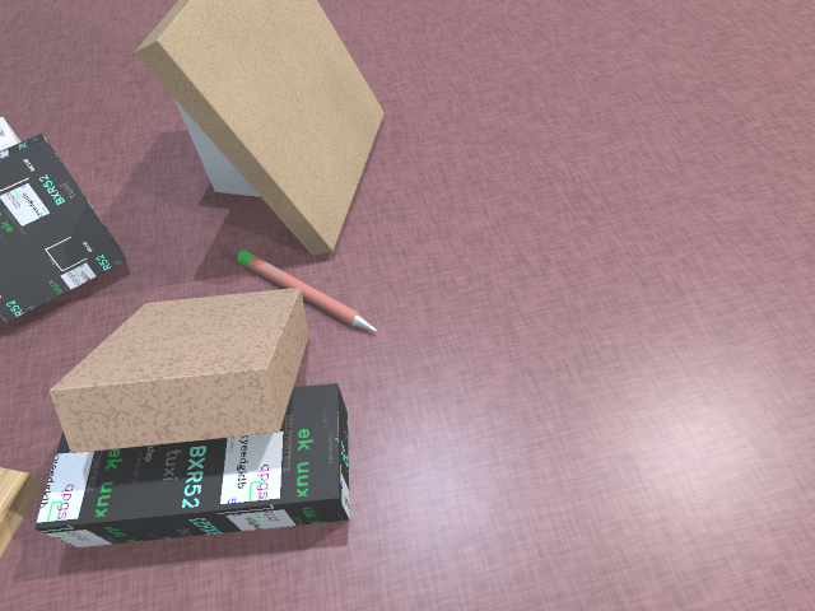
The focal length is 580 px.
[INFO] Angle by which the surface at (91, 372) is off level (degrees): 33
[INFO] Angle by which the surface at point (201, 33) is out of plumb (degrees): 24
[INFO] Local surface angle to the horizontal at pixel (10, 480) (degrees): 0
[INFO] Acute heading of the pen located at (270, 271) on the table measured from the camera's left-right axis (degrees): 34
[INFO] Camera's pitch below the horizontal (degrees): 54
